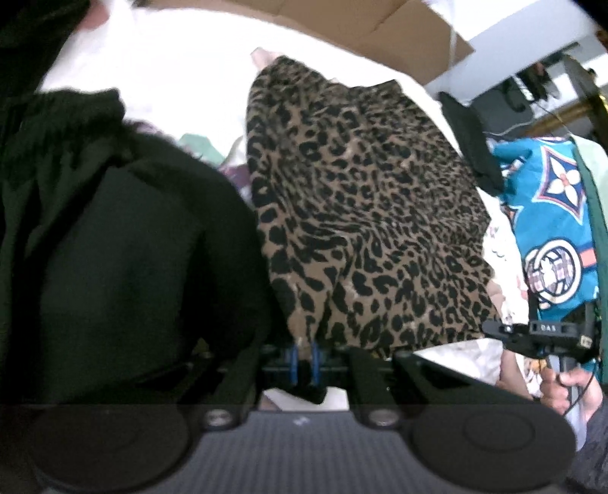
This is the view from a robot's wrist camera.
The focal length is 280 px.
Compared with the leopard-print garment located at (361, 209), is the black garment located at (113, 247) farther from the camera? no
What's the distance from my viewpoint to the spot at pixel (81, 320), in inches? about 3.7 inches
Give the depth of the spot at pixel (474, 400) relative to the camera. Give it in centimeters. about 6.0 centimeters
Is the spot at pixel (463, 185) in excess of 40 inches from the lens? no
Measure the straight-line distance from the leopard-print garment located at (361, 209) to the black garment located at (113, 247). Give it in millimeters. about 258 millimeters
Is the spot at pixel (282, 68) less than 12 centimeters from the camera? no
